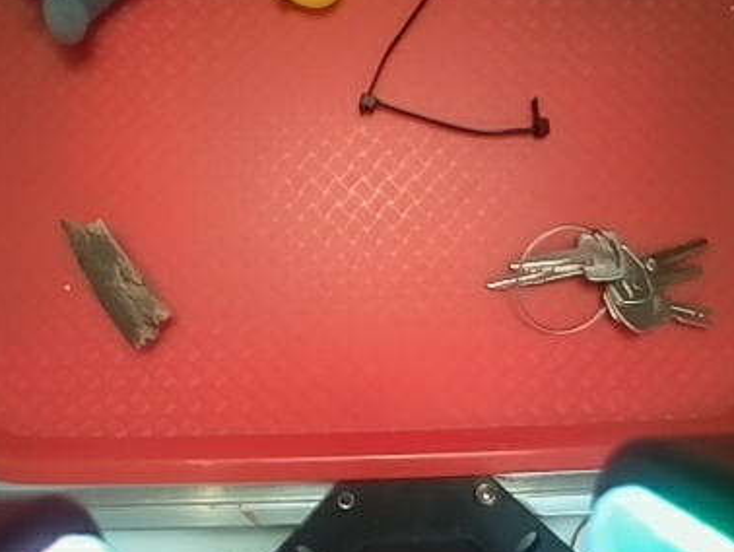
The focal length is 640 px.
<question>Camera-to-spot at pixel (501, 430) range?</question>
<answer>11.1 inches</answer>
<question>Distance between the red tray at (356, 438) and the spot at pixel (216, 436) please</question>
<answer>2.4 inches</answer>
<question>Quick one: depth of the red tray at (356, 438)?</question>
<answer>10.9 inches</answer>
